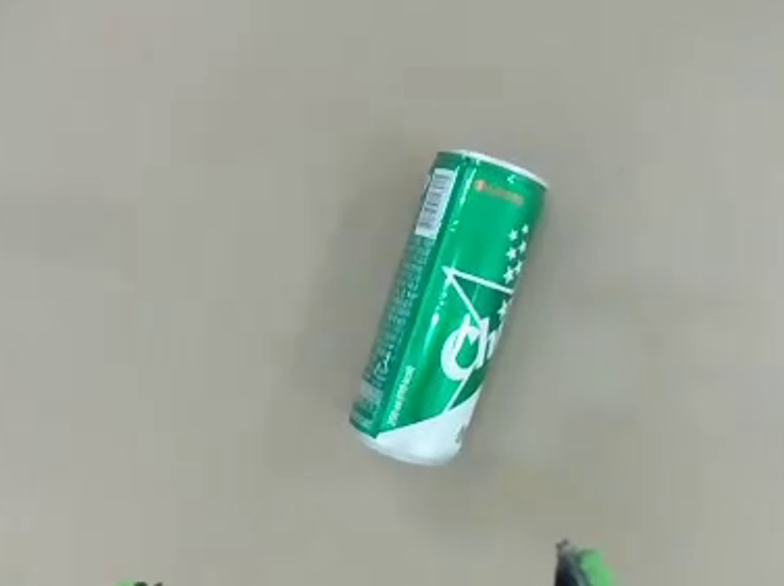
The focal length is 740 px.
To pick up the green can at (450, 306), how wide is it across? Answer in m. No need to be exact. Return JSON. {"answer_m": 0.05}
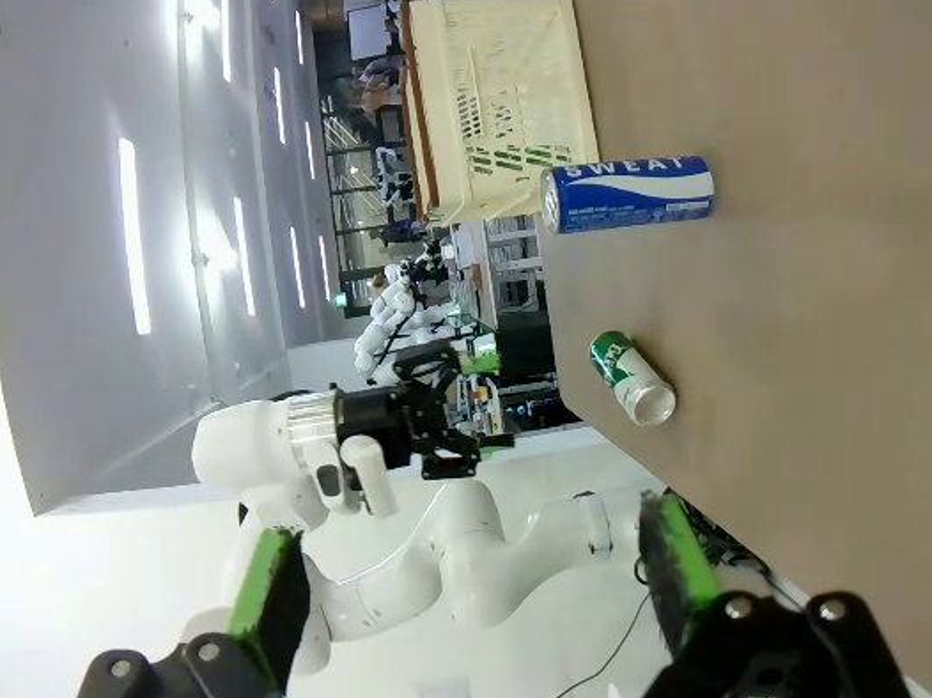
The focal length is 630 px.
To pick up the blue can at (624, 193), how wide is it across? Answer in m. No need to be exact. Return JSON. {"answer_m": 0.05}
